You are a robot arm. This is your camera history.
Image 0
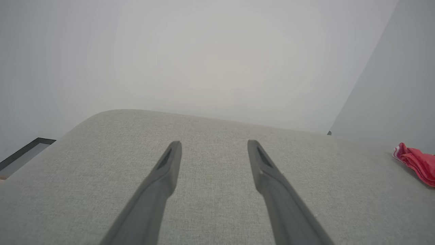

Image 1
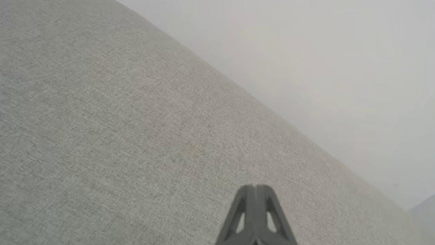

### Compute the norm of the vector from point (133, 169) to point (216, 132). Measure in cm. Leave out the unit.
9

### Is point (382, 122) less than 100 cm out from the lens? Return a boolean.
true

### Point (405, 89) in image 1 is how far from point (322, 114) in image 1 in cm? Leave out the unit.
18

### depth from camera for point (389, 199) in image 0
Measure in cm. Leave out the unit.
25

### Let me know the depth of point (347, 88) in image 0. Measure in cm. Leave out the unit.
60

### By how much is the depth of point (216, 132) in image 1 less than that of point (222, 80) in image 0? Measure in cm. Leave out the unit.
30

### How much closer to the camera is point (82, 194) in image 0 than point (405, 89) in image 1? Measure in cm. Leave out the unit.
34

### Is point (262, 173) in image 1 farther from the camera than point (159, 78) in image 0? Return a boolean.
false

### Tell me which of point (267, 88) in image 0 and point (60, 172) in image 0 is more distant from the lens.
point (267, 88) in image 0

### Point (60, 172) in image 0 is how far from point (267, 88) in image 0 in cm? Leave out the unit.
58

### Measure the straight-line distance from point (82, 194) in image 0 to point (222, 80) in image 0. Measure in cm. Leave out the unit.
48

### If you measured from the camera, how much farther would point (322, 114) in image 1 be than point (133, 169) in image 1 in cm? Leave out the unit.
42

